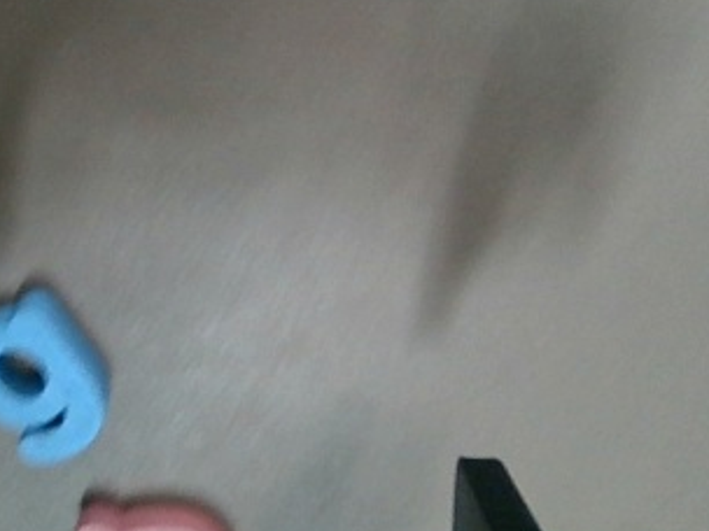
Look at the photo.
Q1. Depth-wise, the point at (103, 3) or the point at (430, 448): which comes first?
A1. The point at (103, 3).

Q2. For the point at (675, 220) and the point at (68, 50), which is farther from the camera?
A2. The point at (675, 220).

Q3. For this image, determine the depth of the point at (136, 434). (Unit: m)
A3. 0.195 m.

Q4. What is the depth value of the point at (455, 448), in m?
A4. 0.203 m.

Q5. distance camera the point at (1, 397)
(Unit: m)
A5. 0.180 m.

